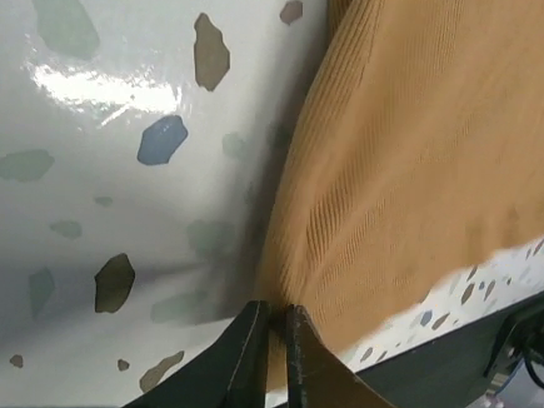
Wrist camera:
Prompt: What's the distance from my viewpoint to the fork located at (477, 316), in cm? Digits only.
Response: Not in this picture

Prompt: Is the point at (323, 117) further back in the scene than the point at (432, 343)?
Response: No

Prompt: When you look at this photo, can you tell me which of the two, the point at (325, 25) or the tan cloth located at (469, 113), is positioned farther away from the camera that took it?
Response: tan cloth located at (469, 113)

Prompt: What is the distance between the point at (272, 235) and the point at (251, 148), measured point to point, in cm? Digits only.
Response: 2.9

